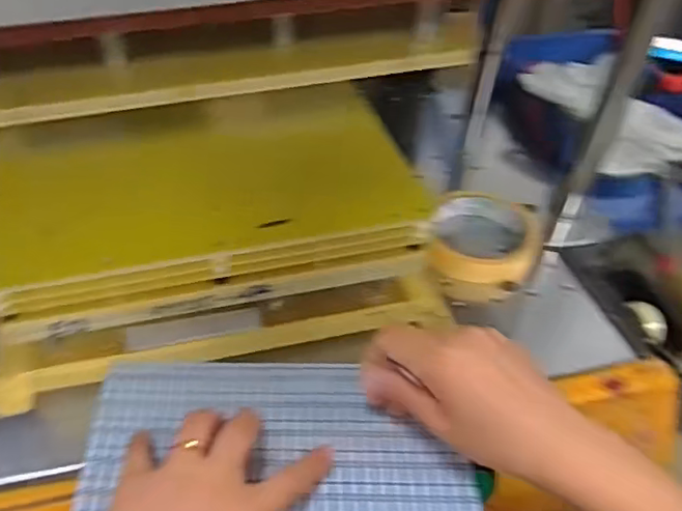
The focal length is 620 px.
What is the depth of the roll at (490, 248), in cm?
51.1
